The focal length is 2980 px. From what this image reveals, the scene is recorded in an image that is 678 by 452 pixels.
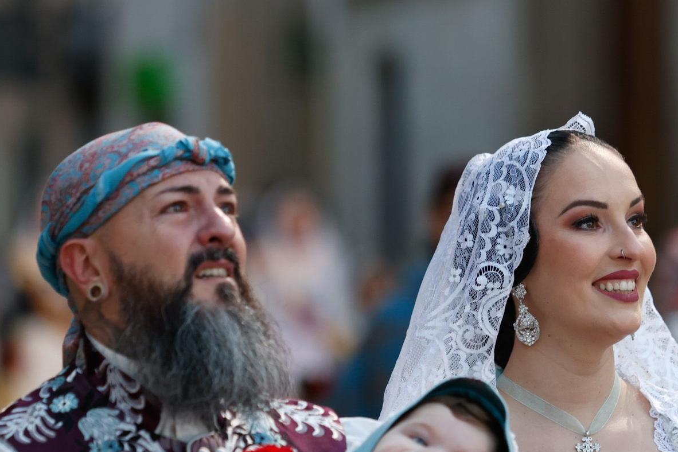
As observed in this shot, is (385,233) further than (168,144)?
Yes

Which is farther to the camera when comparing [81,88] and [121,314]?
[81,88]

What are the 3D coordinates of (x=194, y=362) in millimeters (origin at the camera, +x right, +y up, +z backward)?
(-288, -272, -5939)

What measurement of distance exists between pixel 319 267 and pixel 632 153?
2.80 metres

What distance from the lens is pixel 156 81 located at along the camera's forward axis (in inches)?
1426

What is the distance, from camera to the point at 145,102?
36174 millimetres

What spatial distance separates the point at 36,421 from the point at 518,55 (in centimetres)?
2232

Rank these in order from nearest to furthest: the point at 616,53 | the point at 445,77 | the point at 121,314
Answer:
the point at 121,314, the point at 616,53, the point at 445,77

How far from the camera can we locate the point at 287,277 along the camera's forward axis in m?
24.7

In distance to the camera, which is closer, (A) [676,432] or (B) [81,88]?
(A) [676,432]

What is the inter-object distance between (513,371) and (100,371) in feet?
3.46

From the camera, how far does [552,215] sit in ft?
21.4

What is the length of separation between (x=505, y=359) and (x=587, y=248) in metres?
0.54

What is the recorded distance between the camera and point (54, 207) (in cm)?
642

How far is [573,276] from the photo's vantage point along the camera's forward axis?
644 centimetres

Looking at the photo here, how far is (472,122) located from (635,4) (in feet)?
15.6

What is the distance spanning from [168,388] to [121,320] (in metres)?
0.35

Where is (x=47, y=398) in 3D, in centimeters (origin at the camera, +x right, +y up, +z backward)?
(-59, -35, -600)

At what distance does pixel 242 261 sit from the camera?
647 cm

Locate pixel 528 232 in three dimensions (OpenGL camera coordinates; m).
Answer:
(0.42, -0.01, -6.55)

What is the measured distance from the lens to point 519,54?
27915mm

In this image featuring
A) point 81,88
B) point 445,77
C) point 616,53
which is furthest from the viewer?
point 81,88

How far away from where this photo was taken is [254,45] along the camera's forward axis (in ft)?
116
